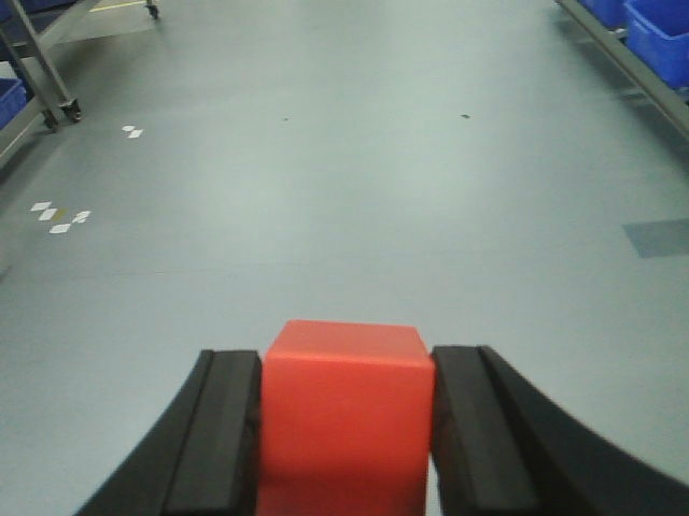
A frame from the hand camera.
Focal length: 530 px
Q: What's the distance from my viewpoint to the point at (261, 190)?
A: About 1811 mm
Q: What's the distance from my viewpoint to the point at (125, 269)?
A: About 1626 mm
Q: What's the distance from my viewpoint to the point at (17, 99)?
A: About 2109 mm
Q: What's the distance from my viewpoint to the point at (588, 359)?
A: About 1147 mm
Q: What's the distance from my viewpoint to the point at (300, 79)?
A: About 2391 mm
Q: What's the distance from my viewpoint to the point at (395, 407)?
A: About 105 mm
